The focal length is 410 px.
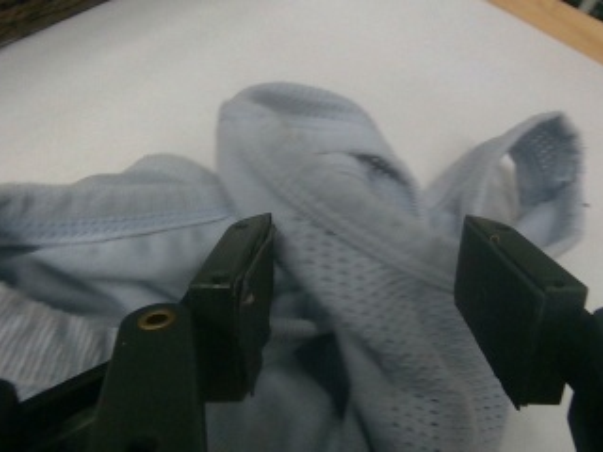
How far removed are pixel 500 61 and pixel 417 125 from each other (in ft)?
0.30

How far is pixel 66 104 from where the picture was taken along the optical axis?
0.719 feet

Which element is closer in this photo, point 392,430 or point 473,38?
point 392,430

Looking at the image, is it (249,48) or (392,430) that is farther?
(249,48)

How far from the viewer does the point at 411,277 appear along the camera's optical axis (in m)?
0.11

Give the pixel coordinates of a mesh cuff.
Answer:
(323, 142)

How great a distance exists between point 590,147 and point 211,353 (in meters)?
0.25

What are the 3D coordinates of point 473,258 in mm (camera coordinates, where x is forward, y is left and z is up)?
(90, -39, -7)

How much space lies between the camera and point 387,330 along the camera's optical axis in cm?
10.3

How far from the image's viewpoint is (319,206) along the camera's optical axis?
0.355 ft

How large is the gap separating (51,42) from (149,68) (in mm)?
59

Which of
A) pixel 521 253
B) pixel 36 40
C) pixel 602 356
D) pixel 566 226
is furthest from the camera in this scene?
pixel 36 40

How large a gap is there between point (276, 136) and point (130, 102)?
5.41 inches

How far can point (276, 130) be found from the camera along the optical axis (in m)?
0.12

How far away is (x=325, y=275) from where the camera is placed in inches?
4.29

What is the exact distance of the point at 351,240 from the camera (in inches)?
4.31

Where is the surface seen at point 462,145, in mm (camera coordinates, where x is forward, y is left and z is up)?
(223, -90, 45)

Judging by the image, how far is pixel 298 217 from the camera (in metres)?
0.11
